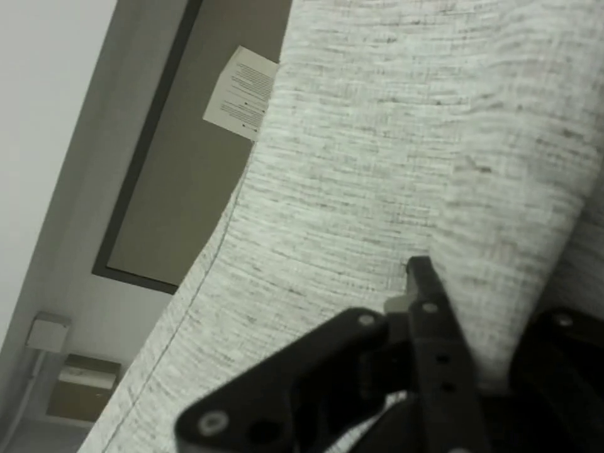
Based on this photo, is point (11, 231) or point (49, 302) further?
point (49, 302)

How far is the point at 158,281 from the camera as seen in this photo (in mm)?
1792

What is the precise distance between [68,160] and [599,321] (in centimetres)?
143.6

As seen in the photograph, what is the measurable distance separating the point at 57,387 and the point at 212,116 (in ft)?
3.681

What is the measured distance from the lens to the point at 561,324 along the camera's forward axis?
0.363 ft

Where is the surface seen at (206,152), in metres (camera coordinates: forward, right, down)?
(1.707, -0.341, -0.268)

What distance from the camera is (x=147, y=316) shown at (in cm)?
182.0

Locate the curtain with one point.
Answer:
(367, 157)

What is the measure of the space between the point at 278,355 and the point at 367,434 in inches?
1.13

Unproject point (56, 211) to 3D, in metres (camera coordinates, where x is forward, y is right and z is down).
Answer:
(1.431, -0.717, -0.045)

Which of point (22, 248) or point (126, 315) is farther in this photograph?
point (126, 315)

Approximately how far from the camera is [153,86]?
5.289 feet

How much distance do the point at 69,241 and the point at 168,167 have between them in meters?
0.425

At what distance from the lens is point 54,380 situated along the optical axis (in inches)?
70.06

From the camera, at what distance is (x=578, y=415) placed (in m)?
0.075

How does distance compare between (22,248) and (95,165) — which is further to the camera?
(95,165)

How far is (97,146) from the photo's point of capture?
162.3cm

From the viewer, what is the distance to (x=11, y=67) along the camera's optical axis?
120.2 centimetres
